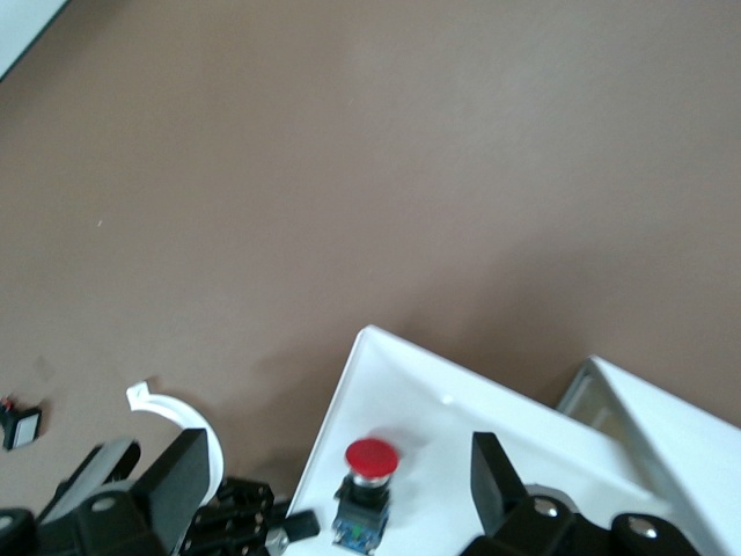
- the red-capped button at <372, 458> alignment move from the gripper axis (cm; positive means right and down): (+1.1, +7.9)
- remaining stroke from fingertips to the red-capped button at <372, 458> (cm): 13.5
